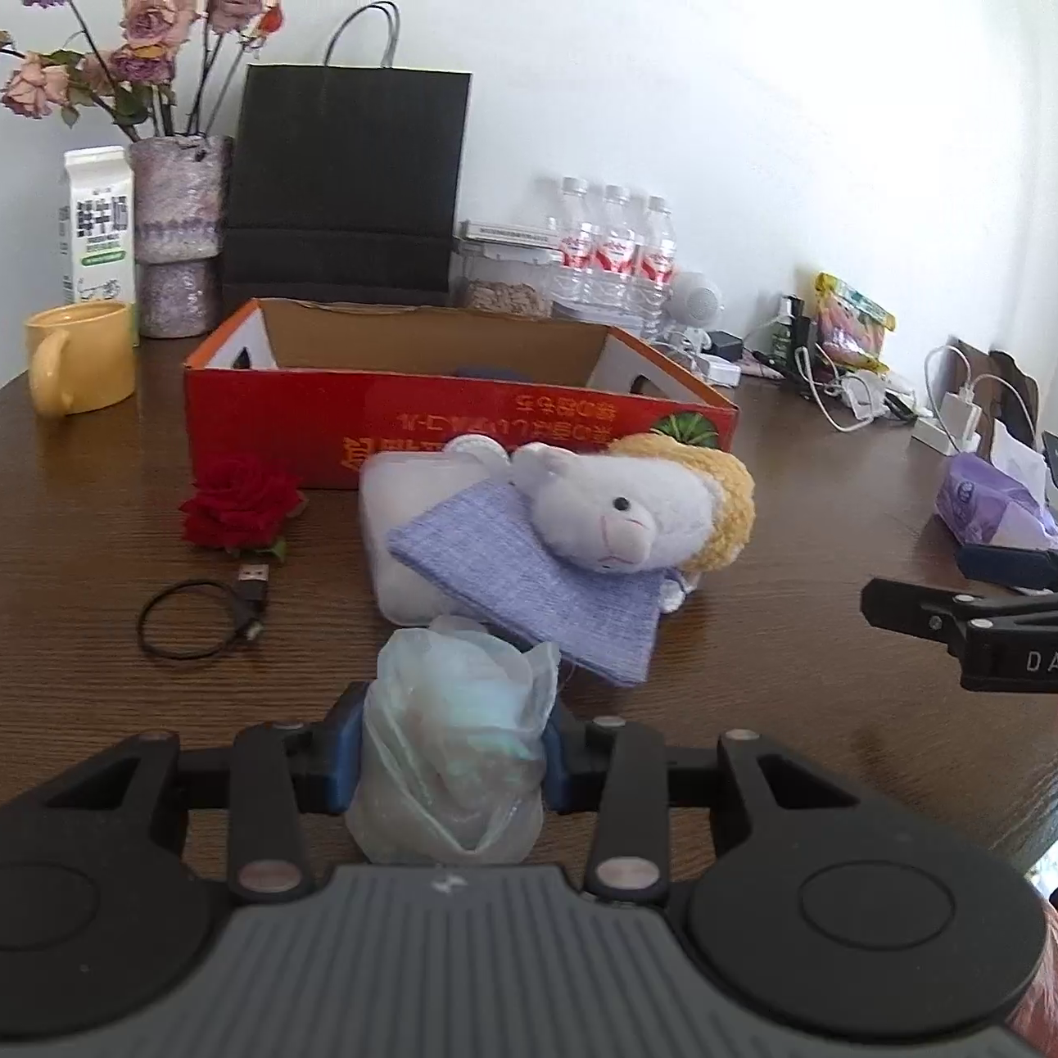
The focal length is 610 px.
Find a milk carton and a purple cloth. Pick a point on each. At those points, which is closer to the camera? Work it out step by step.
Milk carton: at (97, 249), depth ≈ 50.5 cm
Purple cloth: at (475, 544), depth ≈ 21.6 cm
Depths: 21.6 < 50.5
Answer: purple cloth
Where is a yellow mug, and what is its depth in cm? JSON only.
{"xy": [79, 345], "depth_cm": 38.7}
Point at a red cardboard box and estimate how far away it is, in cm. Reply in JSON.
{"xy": [306, 386], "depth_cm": 30.4}
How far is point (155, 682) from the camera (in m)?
0.205
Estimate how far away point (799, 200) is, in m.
0.735
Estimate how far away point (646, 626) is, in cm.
21.7
